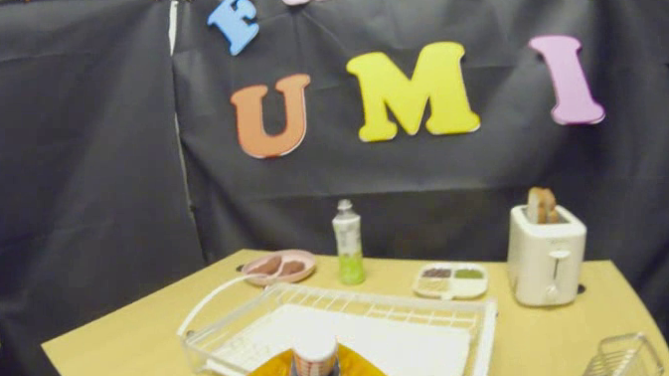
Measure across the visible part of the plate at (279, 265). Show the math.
Real size ~ 20.4 cm
Edges: (241, 271), (316, 263)
Size in pixels = sqrt((316 - 241)**2 + (271 - 263)**2) = 75 px
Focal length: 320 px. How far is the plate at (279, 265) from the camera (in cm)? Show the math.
Depth = focal length * real size / size in pixels = 320 * 20.4 / 75 = 87.0 cm
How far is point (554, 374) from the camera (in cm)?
28.4
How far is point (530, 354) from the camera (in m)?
0.345
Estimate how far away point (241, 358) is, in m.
0.433
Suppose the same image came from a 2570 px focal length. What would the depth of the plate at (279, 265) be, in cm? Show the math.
Depth = focal length * real size / size in pixels = 2570 * 20.4 / 75 = 699.0 cm
